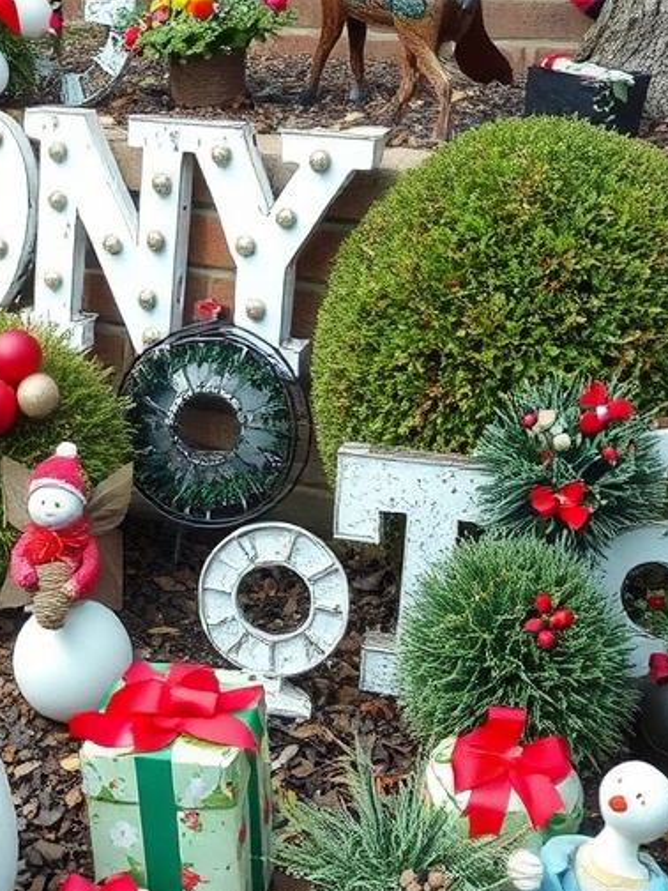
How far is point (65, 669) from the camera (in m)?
2.350
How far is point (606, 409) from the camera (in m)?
2.156
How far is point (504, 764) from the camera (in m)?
1.831
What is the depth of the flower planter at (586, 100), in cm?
267.2
